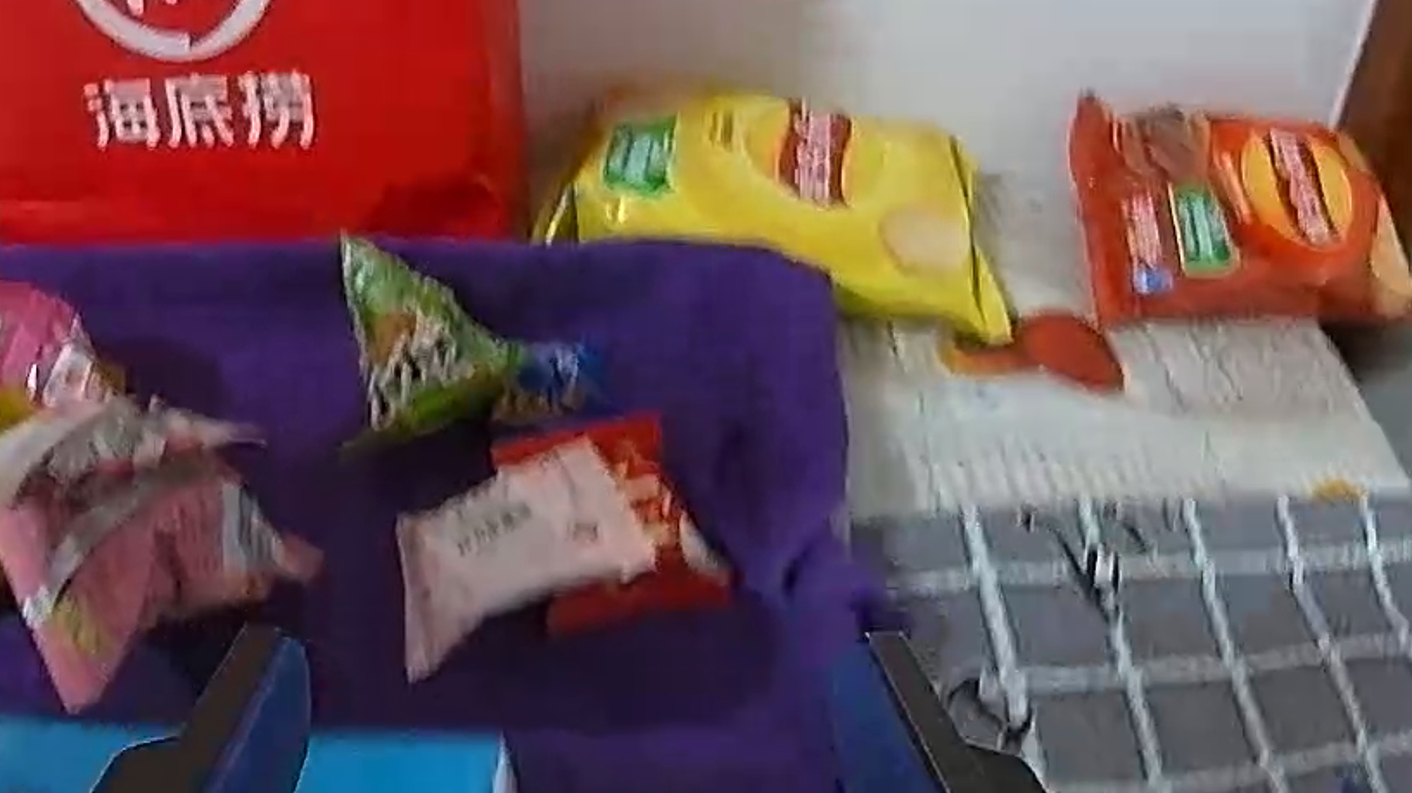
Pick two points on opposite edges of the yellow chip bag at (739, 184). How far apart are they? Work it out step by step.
Physical span ≈ 16.0 cm
Opposite edges: (589, 150), (975, 238)
Span in the image = √((975 - 589)² + (238 - 150)²) = 396 px
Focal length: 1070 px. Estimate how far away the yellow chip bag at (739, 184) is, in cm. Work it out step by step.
Depth = focal length · physical span / span in the image = 1070 · 16.0 / 396 = 43.2 cm
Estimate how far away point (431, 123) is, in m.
0.367
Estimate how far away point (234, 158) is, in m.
0.382
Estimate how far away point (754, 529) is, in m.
0.306
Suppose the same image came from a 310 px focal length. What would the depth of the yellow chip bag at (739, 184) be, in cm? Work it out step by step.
Depth = focal length · physical span / span in the image = 310 · 16.0 / 396 = 12.5 cm
